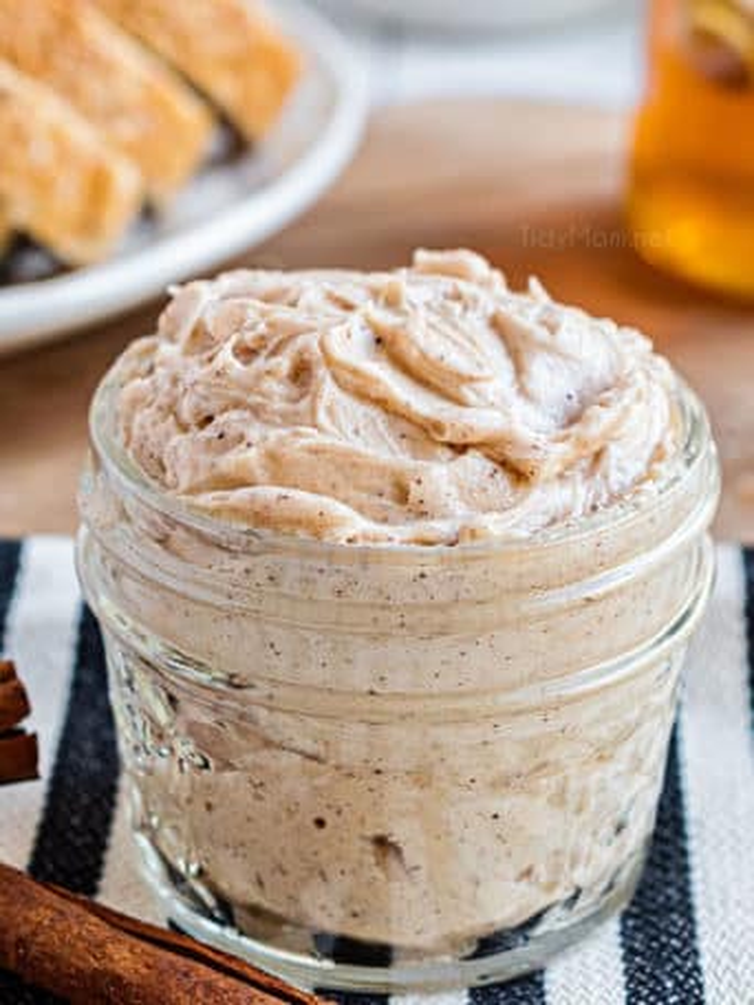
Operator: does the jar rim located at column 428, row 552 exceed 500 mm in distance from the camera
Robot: No
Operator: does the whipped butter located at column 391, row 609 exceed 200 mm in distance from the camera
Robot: Yes
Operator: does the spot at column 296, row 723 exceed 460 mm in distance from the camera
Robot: No
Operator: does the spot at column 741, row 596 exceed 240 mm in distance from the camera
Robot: Yes
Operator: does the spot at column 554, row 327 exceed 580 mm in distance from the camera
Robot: No
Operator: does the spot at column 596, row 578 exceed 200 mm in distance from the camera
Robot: Yes
